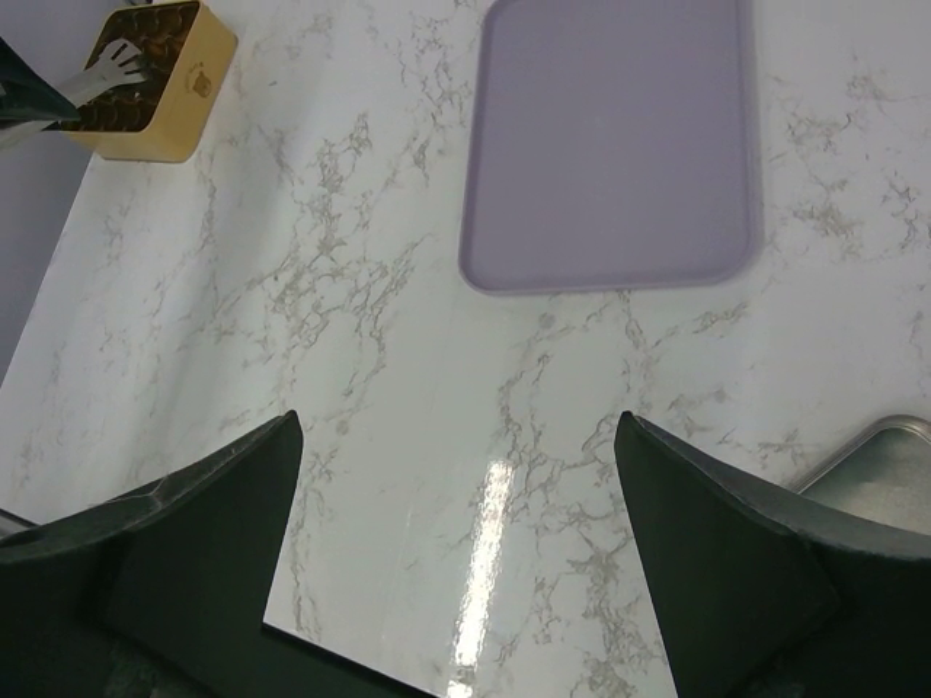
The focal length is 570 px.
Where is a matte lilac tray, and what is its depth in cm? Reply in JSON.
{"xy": [613, 170], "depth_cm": 44.9}
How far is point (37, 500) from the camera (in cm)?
61.0
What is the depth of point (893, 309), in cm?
35.2
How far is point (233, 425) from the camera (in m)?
0.532
